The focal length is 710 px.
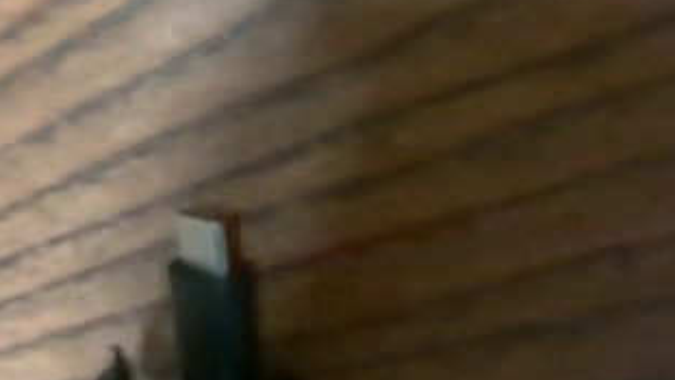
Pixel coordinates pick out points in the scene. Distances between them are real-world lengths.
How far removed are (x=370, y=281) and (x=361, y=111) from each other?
0.022m

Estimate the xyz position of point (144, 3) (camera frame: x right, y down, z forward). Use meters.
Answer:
(-0.026, -0.025, 0.091)

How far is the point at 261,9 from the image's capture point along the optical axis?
87 millimetres

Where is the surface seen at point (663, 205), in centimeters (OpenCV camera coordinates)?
(3.5, 0.1, 8.3)

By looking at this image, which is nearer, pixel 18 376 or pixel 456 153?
pixel 456 153

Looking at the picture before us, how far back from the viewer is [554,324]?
0.089 meters

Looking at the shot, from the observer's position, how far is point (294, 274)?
0.095 meters

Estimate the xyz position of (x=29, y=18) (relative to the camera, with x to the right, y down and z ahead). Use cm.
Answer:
(-4.4, -2.5, 9.5)

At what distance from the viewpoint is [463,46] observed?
0.084 m

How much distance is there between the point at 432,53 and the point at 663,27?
23 mm

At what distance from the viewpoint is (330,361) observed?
97mm

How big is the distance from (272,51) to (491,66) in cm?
2.6

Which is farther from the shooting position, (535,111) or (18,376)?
(18,376)

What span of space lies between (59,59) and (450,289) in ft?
0.202

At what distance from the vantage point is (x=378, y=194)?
9.0cm

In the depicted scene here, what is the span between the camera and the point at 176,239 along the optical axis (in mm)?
98

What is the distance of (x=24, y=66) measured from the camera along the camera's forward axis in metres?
0.097

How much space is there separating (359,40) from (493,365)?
1.70 inches

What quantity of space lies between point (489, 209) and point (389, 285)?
0.62 inches

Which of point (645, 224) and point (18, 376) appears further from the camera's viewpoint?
point (18, 376)

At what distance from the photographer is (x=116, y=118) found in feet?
0.314
